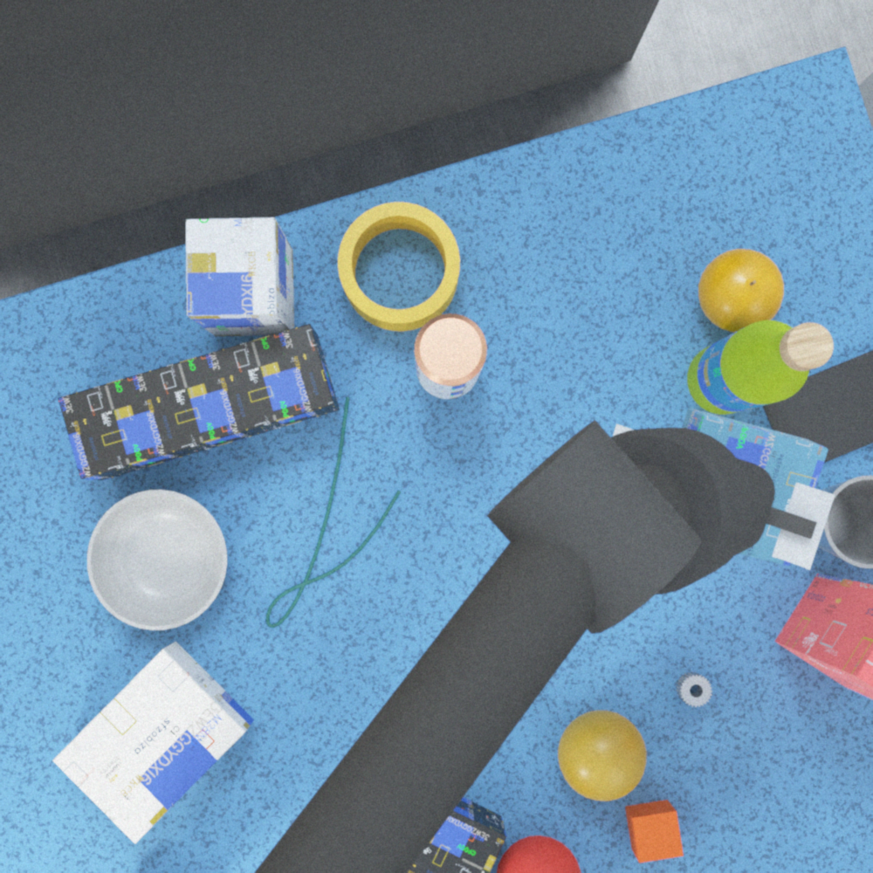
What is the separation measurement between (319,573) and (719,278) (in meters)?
0.40

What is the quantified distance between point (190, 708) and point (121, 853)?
15.2 centimetres

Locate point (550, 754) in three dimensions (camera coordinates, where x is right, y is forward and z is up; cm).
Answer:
(9.4, 98.8, -26.4)

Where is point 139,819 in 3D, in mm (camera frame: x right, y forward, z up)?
(-233, 933, -300)

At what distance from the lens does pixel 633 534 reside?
0.42 m

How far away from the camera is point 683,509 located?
0.49 m

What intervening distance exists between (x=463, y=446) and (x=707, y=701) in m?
0.29

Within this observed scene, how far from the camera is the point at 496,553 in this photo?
99.5 cm

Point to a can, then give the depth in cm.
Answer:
(450, 355), 86.8 cm

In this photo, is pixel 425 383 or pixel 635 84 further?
pixel 635 84

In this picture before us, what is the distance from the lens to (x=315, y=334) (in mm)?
966

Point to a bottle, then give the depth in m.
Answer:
(757, 366), 0.834 m

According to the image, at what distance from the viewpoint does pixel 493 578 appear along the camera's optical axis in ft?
1.41

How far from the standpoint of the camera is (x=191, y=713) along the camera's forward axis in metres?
0.94

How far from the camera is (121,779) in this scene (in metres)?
0.94

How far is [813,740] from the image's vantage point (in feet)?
3.25

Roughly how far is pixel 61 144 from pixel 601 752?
3.064 ft

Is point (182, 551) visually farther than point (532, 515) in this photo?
Yes

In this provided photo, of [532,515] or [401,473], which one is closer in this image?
[532,515]
